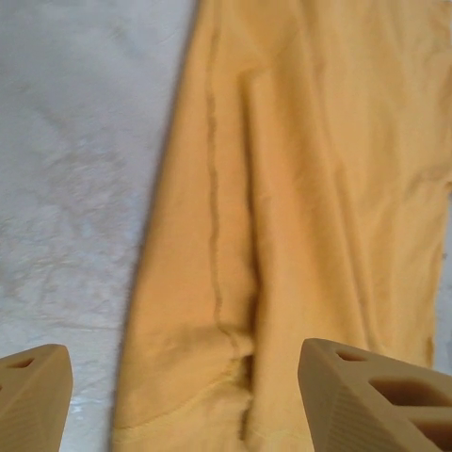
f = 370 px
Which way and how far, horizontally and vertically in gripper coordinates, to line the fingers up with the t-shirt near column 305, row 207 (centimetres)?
right by 9.8, down by 4.4

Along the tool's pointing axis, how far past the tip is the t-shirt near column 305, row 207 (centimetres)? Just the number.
19.7

